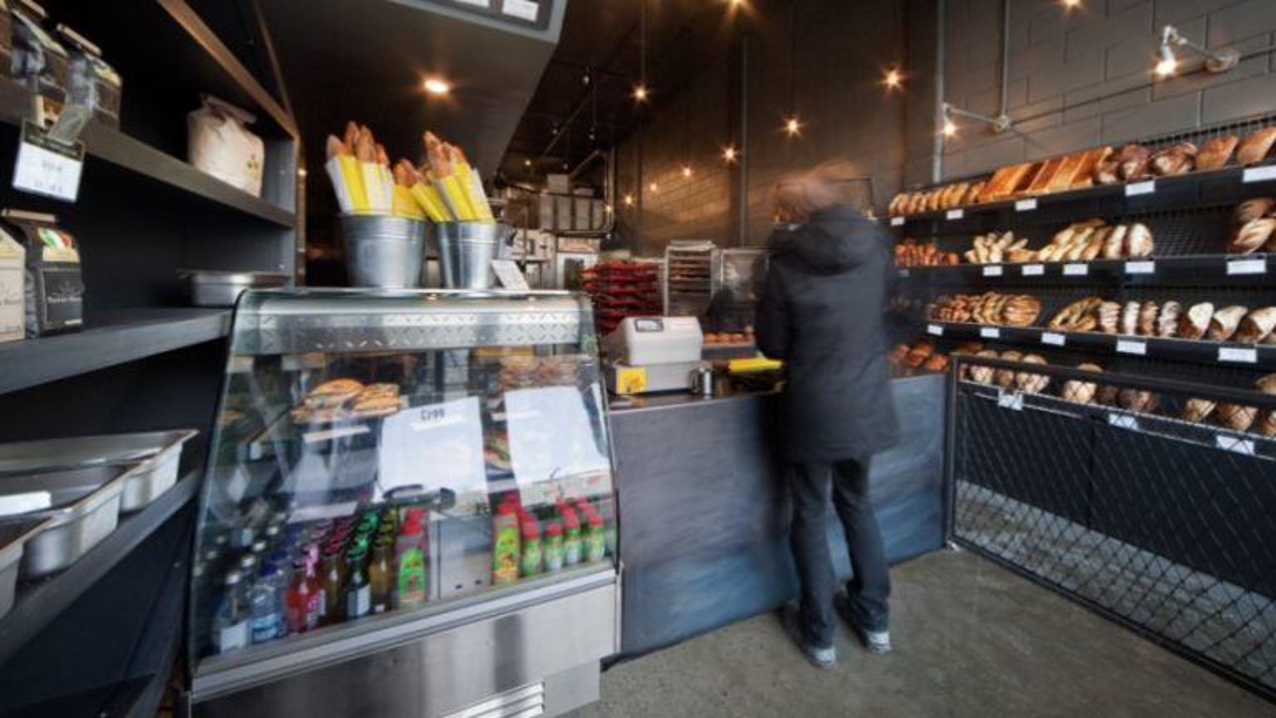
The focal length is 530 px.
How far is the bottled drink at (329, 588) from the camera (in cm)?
125.9
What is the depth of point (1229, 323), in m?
2.63
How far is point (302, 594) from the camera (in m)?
1.21
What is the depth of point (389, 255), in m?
1.35
